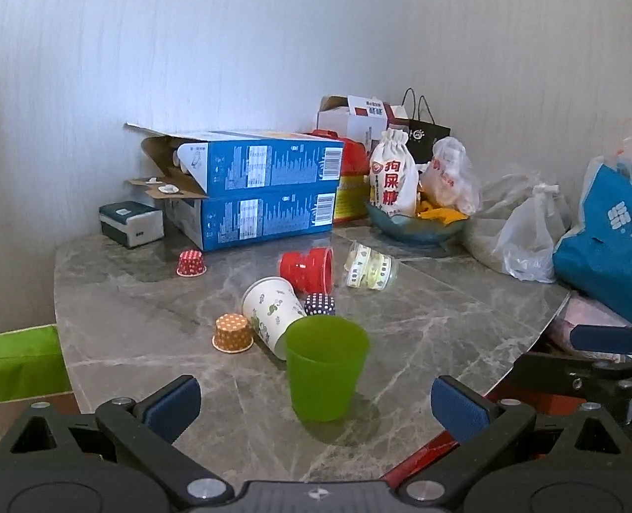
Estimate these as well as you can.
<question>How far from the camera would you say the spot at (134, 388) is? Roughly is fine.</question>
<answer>34 cm</answer>
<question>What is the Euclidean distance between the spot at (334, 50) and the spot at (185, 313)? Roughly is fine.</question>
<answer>91 cm</answer>
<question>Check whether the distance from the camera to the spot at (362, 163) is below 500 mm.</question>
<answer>nope</answer>
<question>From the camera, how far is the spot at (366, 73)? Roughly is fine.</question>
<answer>112 cm</answer>
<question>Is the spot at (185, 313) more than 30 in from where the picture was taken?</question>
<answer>nope</answer>
